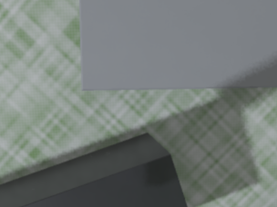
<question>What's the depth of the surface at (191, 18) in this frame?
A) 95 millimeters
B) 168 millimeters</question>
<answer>B) 168 millimeters</answer>
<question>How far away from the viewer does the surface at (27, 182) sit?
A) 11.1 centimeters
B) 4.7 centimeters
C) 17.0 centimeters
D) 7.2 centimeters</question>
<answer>C) 17.0 centimeters</answer>
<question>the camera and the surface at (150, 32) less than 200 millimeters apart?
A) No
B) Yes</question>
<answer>B) Yes</answer>
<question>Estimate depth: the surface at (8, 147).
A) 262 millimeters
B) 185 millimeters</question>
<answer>B) 185 millimeters</answer>
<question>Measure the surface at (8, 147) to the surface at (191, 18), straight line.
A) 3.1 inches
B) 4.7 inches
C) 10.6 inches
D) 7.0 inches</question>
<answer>B) 4.7 inches</answer>
